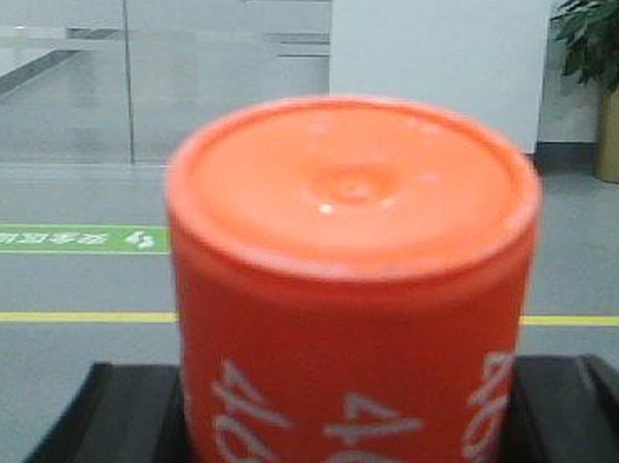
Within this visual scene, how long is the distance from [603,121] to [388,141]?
148.27 inches

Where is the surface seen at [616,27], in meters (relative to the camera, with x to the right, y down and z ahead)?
(1.270, -0.846, 3.368)

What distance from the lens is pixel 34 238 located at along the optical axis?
2969mm

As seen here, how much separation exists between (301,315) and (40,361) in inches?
88.43

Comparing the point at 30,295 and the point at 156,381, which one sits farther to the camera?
the point at 30,295

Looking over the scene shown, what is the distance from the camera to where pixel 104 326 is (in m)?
2.370

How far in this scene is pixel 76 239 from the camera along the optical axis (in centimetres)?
295.9

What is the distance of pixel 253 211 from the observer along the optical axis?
8.8cm

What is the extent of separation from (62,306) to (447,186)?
2.514m

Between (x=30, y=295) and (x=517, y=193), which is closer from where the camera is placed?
(x=517, y=193)

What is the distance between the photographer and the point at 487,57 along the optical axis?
3524 mm

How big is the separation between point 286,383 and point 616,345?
241.8cm

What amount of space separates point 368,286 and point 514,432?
3.2 cm

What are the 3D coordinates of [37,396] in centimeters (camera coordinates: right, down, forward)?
(-65.3, 39.7, 204.5)

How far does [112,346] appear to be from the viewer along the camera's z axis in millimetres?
2272

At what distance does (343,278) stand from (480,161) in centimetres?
2.9

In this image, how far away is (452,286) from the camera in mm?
81

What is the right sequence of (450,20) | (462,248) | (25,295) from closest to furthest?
(462,248) < (25,295) < (450,20)

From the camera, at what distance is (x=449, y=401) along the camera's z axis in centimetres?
8.8

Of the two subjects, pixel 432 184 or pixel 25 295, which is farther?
pixel 25 295

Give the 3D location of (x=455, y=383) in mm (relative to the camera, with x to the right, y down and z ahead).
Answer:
(15, 16, 88)

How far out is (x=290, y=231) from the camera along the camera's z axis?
0.085 m

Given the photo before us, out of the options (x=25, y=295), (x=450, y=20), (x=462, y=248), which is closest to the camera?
(x=462, y=248)
